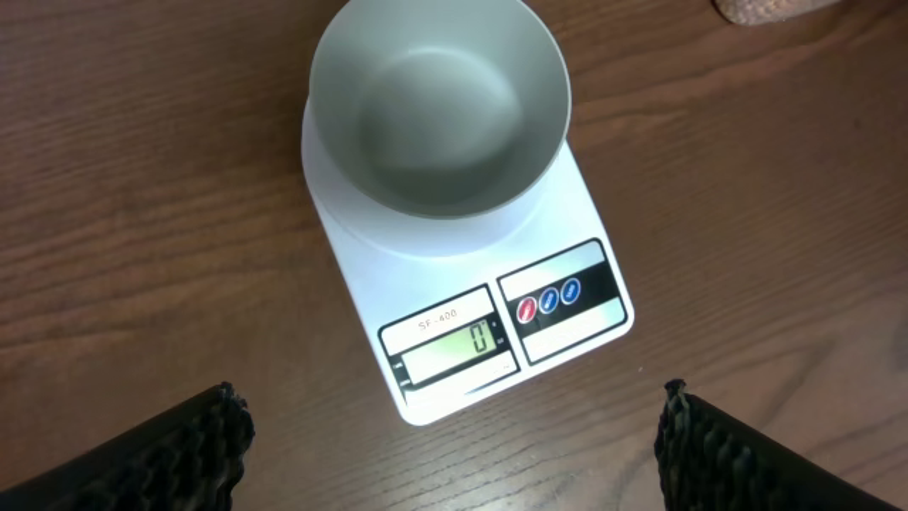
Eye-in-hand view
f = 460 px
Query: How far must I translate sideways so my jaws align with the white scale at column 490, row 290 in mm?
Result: right 19 mm
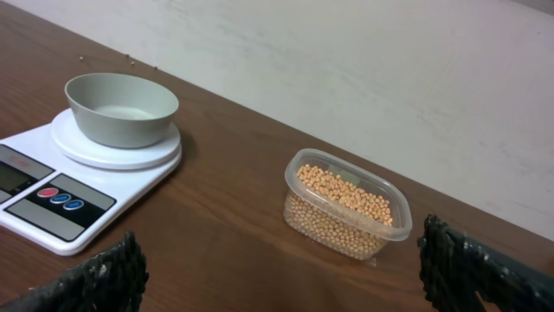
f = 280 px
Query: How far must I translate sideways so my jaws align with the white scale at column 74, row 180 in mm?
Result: left 201 mm
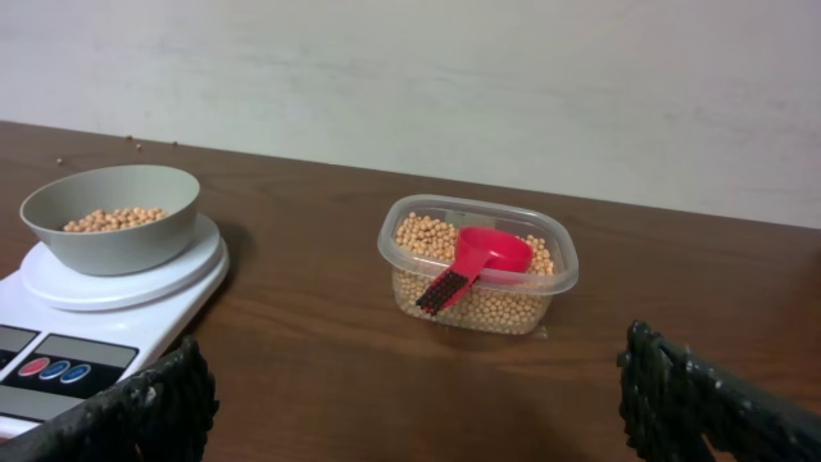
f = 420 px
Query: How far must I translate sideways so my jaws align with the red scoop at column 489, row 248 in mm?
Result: right 67 mm
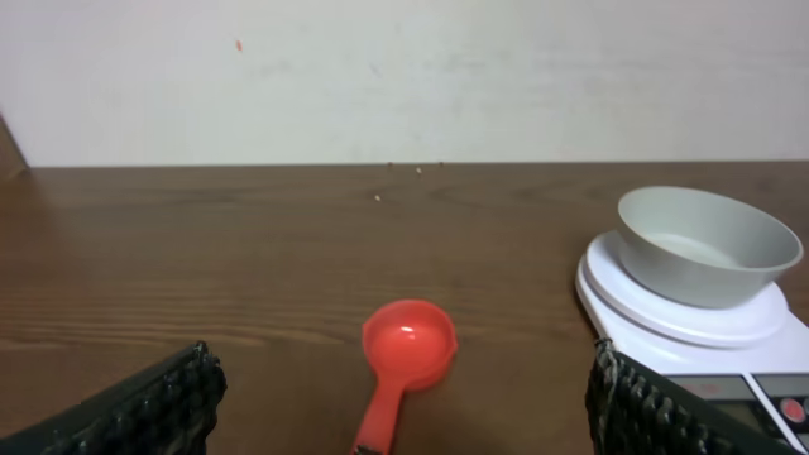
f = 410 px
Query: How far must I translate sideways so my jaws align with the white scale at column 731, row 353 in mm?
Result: right 221 mm
